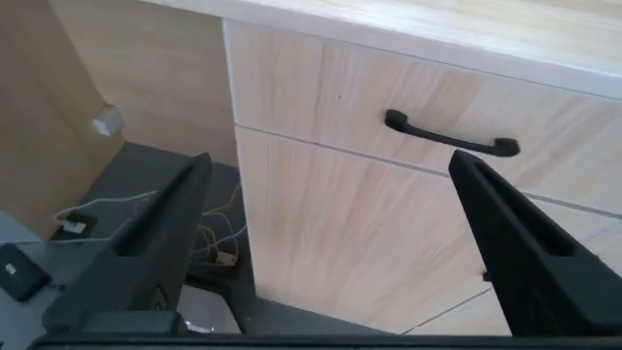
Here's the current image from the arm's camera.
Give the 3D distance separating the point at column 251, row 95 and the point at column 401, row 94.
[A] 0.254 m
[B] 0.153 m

[B]

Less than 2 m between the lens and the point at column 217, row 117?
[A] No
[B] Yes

[B]

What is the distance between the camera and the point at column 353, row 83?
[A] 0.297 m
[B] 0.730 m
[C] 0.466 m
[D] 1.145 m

[A]

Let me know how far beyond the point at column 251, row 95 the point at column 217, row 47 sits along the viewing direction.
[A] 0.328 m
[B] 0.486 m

[B]

